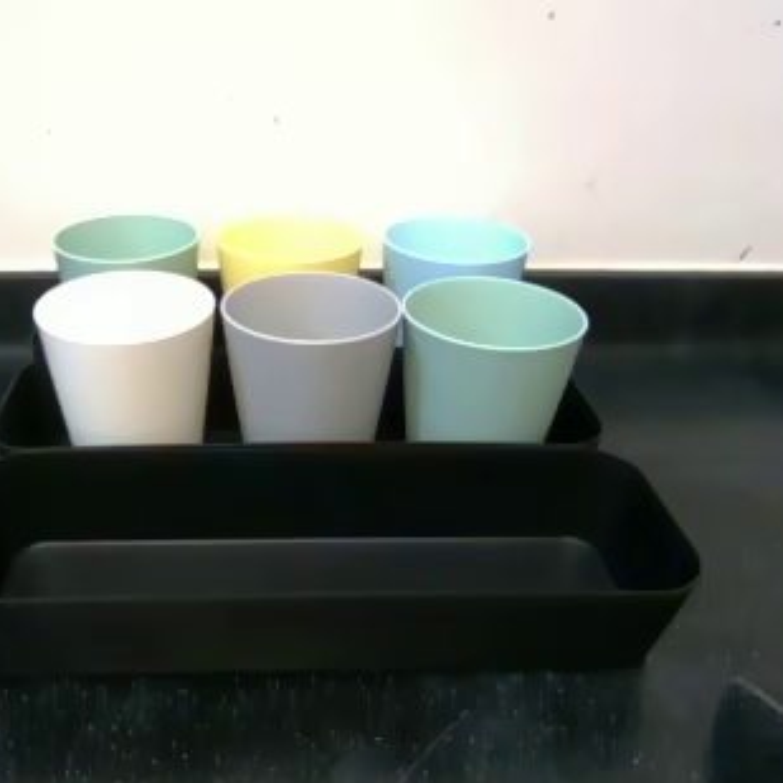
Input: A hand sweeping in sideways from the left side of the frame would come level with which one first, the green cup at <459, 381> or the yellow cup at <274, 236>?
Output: The yellow cup.
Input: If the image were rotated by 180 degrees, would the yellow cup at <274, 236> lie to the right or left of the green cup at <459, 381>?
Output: Right.
